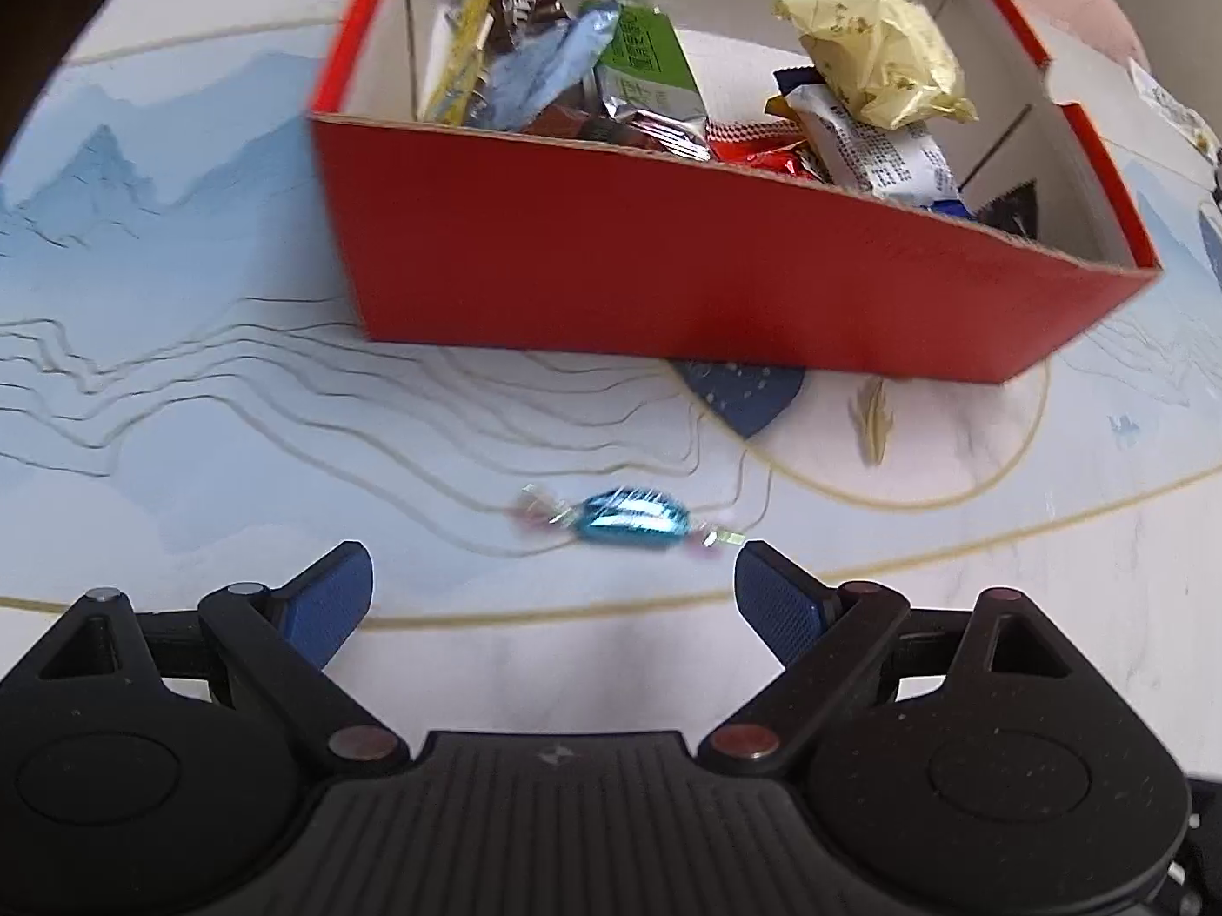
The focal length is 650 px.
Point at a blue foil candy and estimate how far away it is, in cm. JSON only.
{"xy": [627, 516], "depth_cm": 20.1}
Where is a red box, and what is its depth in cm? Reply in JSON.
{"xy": [472, 237], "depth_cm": 16.4}
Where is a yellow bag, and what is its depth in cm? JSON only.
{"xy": [878, 49], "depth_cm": 19.2}
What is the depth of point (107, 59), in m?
0.271
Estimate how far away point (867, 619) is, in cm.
8.6
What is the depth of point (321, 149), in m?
0.132
